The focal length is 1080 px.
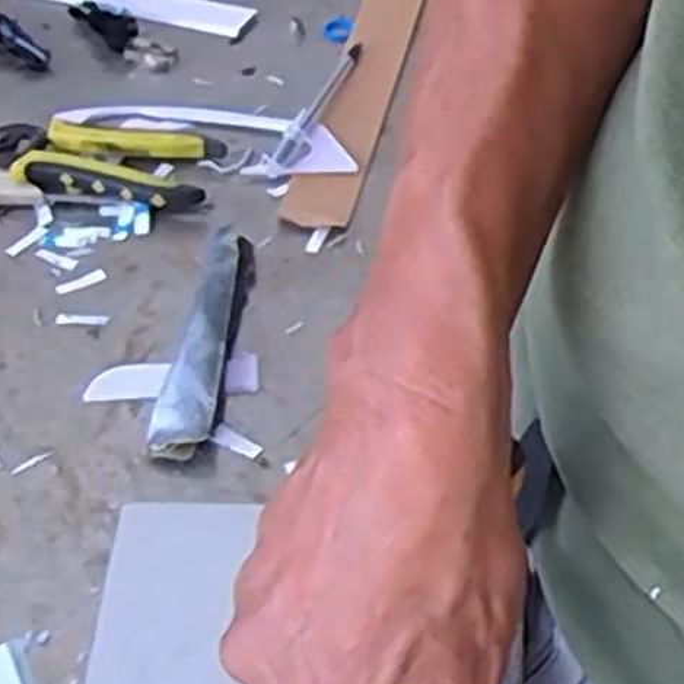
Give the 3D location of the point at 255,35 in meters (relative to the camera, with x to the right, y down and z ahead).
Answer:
(-0.057, -0.205, 0.717)

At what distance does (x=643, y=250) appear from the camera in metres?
0.267

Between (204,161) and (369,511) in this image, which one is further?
(204,161)

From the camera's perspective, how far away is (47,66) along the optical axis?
0.683 meters

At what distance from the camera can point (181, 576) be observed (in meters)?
0.421

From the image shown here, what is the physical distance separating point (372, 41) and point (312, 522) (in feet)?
1.571

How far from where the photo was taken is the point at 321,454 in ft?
0.943

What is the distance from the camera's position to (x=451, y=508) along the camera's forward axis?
269 millimetres

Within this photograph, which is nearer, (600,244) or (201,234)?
(600,244)

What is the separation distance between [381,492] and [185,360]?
0.233m

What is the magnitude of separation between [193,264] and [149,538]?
0.168 m

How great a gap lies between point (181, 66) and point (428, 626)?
0.497m

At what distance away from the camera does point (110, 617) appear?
1.340 feet

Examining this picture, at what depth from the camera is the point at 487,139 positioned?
0.286m

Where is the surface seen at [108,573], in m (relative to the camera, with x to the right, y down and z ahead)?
(-0.090, 0.090, 0.422)

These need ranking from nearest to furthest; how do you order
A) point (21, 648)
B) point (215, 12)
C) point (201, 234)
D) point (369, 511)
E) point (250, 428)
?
point (369, 511) < point (21, 648) < point (250, 428) < point (201, 234) < point (215, 12)

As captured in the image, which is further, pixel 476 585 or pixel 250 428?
pixel 250 428

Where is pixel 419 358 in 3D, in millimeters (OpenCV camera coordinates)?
(20, 4, 271)

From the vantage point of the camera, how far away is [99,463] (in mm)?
465

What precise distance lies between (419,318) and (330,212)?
0.312 metres

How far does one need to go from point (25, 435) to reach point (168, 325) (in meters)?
0.086

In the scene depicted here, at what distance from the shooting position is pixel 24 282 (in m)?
0.545

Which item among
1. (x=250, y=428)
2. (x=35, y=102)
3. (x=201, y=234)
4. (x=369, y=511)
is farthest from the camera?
(x=35, y=102)
